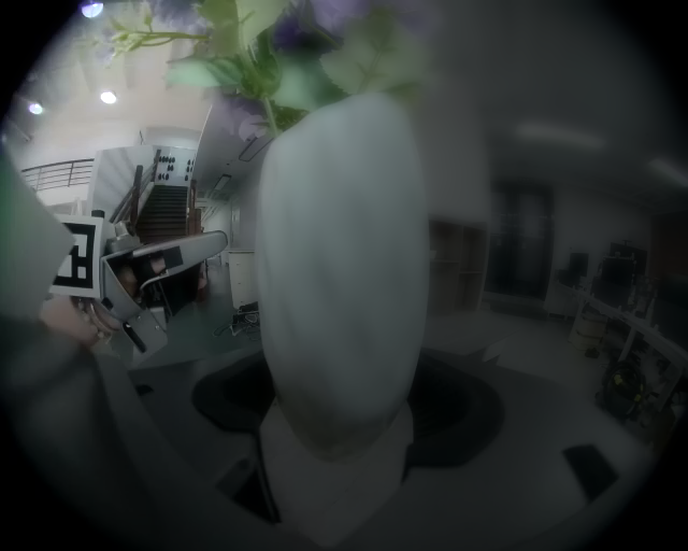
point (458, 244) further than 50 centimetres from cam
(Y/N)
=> Y.
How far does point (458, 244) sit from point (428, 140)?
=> Approximately 96.4 centimetres.
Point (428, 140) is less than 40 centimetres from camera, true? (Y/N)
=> N.
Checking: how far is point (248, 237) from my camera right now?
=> Approximately 337.0 centimetres.
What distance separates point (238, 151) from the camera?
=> Approximately 226.4 centimetres.
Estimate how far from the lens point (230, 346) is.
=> Approximately 109.6 centimetres.
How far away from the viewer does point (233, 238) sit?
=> Approximately 405.6 centimetres.
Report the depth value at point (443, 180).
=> Approximately 105.9 centimetres.
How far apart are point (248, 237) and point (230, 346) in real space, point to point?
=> Approximately 295.4 centimetres.
